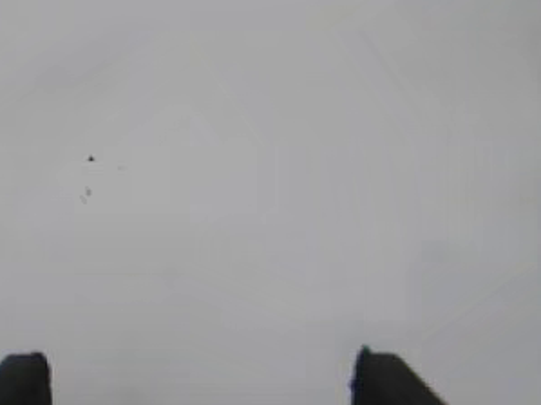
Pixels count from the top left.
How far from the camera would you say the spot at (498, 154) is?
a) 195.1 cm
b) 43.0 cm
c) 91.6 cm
b
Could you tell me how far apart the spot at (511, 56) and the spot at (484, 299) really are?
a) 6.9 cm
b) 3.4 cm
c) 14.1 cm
c
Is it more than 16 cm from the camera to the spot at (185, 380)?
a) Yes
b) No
a
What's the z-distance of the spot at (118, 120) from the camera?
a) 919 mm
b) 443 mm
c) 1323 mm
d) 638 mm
b
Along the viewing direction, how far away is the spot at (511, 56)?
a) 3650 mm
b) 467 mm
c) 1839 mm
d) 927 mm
b
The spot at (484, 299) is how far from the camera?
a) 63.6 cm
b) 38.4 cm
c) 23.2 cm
b
